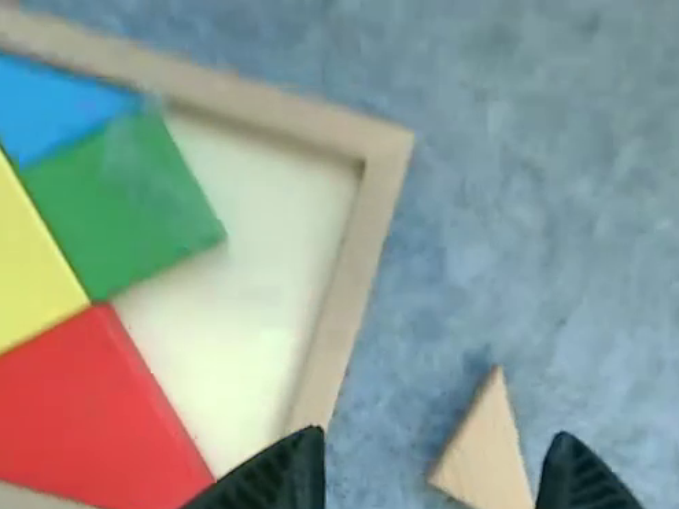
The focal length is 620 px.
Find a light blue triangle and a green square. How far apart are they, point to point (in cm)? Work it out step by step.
Light blue triangle: pixel (39, 109), depth ≈ 14.3 cm
Green square: pixel (118, 198), depth ≈ 14.5 cm
Offset across the image ≈ 2.7 cm
Depth offset = 14.5 - 14.3 = 0.2 cm
Distance = √(offset across the image² + depth offset²) = √(2.7² + 0.2²) = 2.7 cm
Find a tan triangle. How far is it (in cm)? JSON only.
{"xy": [480, 467], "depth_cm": 15.5}
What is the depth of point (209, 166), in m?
0.152
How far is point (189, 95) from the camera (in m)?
0.146
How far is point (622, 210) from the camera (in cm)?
16.3
